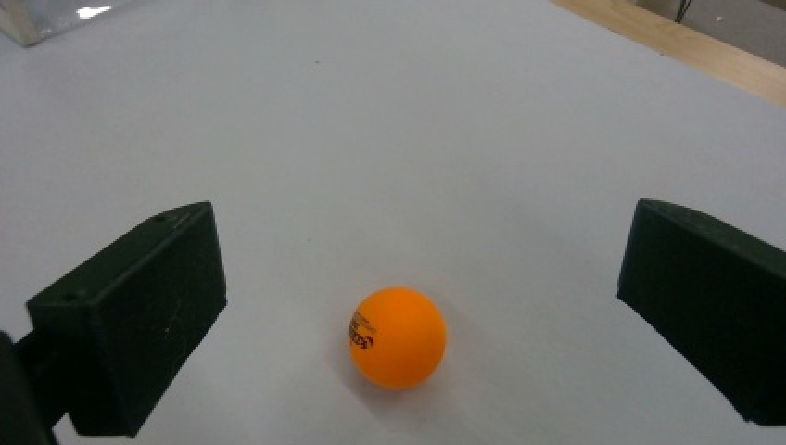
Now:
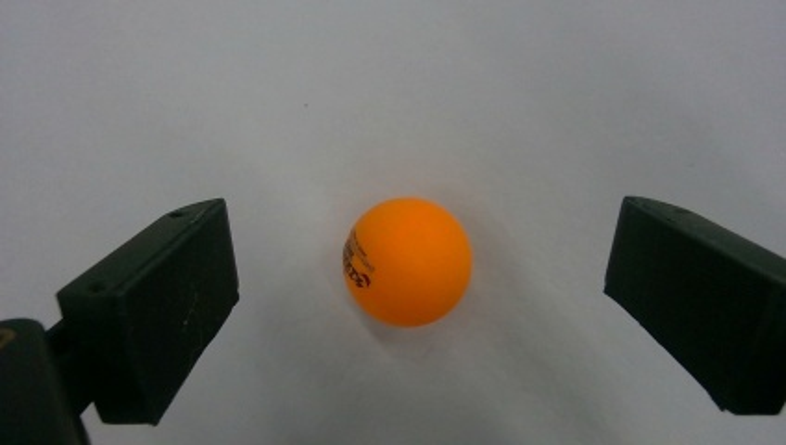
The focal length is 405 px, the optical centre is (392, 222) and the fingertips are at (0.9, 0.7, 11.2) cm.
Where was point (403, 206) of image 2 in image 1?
[395, 290]
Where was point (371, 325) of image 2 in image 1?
[370, 404]
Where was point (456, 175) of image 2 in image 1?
[429, 280]
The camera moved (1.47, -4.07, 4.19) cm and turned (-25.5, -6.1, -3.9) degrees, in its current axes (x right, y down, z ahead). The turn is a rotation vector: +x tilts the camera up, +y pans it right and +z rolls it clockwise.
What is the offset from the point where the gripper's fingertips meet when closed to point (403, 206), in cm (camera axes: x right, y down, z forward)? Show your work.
Match in image 1: (395, 290)
Lens distortion: small
Corrected for the turn = (395, 290) rotated by (25.5, 6.1, 3.9) degrees = (441, 108)
Shift in y = 108 − 206 = -98 px
Pixels from centre = 108 − 222 = -114 px
Depth = (focal length × move down − pixels from centre × move ahead) ÷ shift = (405 × (-4.07) − (-114) × 4.19) ÷ (-98) = (-1648.35 − (-477.66)) ÷ (-98) = -1170.69 ÷ (-98) = 11.9 cm
Right of the camera = (x − centre x) × depth ÷ focal length = (403 − 392) × 11.9 ÷ 405 = 0.3 cm
Down from the camera = (y − centre y) × depth ÷ focal length = (206 − 222) × 11.9 ÷ 405 = -0.5 cm
Offset = (right, down, depth) − fingertips = (0.3, -0.5, 11.9) − (0.9, 0.7, 11.2) = (-0.6, -1.2, 0.7) cm
Is that point where the fingertips would close? maybe
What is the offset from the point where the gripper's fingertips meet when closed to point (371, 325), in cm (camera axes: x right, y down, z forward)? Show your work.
Match in image 1: (370, 404)
Lens distortion: small
Corrected for the turn = (370, 404) rotated by (25.5, 6.1, 3.9) degrees = (408, 212)
Shift in y = 212 − 325 = -113 px
Pixels from centre = 212 − 222 = -10 px
Depth = (focal length × move down − pixels from centre × move ahead) ÷ shift = (405 × (-4.07) − (-10) × 4.19) ÷ (-113) = (-1648.35 − (-41.9)) ÷ (-113) = -1606.45 ÷ (-113) = 14.2 cm
Right of the camera = (x − centre x) × depth ÷ focal length = (371 − 392) × 14.2 ÷ 405 = -0.7 cm
Down from the camera = (y − centre y) × depth ÷ focal length = (325 − 222) × 14.2 ÷ 405 = 3.6 cm
Offset = (right, down, depth) − fingertips = (-0.7, 3.6, 14.2) − (0.9, 0.7, 11.2) = (-1.6, 2.9, 3.0) cm
Is that point where the fingertips would close? no
